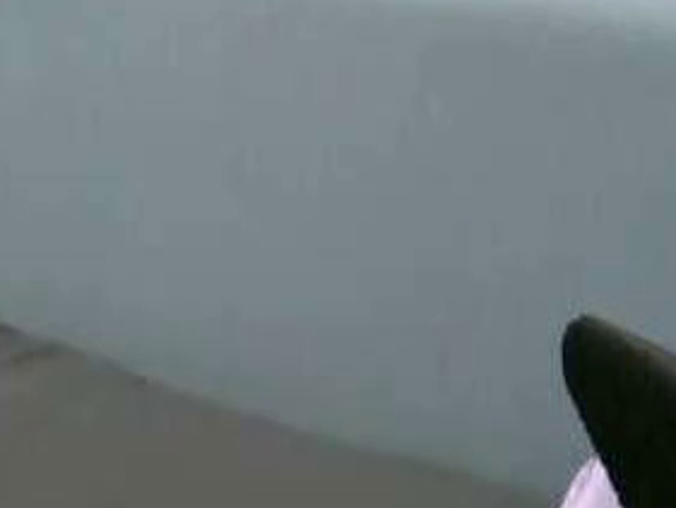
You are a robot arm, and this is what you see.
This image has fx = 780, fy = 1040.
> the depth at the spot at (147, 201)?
Its depth is about 81.3 cm.
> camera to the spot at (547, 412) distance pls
Maybe 79.6 cm.
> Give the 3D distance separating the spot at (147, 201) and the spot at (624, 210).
I'd say 45.6 cm.
